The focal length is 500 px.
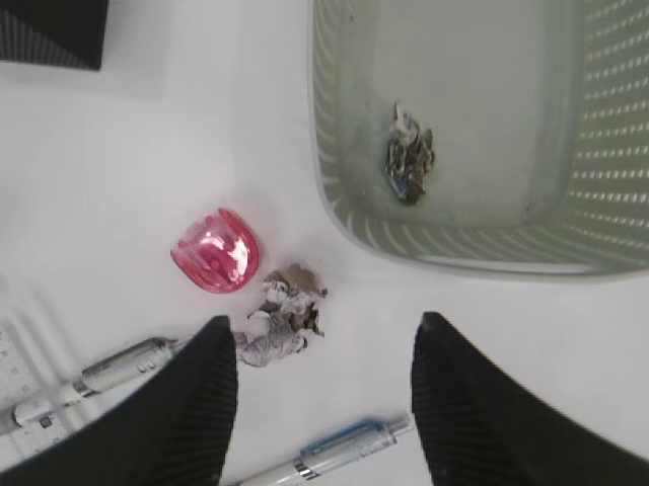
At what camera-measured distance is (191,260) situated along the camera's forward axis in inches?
9.82

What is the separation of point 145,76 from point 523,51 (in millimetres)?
202

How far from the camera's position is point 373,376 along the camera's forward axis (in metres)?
0.267

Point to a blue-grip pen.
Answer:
(326,456)

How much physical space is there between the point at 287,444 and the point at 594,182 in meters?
0.206

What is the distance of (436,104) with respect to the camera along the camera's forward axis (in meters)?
0.267

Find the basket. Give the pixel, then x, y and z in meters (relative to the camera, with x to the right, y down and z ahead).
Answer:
[608, 122], at (0.138, -0.050, 0.246)

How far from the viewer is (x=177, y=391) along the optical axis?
3.30 inches

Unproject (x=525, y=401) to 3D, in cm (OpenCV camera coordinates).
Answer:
(3.2, 2.8, 8.0)

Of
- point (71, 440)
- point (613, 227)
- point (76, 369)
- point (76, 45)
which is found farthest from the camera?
point (76, 369)

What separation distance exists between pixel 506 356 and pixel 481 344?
0.015m

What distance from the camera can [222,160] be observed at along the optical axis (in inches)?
10.43

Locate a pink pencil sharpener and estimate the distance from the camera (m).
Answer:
[215,252], 0.250 m

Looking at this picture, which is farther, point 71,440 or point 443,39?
point 443,39

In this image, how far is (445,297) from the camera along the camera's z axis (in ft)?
0.880

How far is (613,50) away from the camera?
0.825 feet

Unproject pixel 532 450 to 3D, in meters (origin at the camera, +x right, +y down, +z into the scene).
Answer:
(0.027, 0.030, 0.066)

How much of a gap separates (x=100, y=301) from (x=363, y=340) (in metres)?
0.140

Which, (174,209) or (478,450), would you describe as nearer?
(478,450)

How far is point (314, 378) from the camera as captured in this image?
266 millimetres
